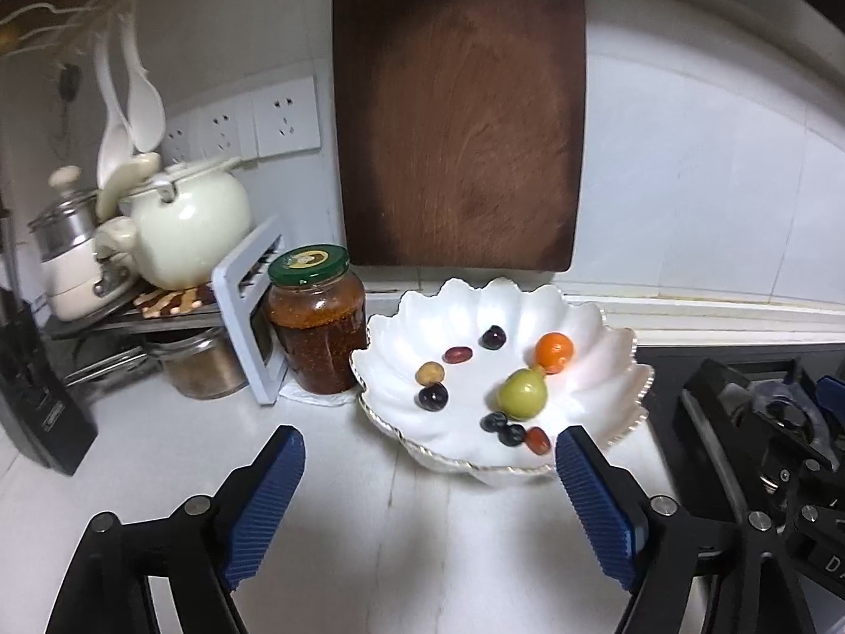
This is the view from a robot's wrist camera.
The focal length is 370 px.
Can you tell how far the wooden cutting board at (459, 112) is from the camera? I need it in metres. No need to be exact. 0.34m.
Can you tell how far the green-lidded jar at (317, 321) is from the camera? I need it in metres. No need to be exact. 0.34m.
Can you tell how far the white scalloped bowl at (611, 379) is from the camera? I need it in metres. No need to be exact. 0.35m.
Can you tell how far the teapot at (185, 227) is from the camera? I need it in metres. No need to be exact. 0.31m.
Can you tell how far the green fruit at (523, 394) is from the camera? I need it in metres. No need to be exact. 0.33m.
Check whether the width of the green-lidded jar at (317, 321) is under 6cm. No.
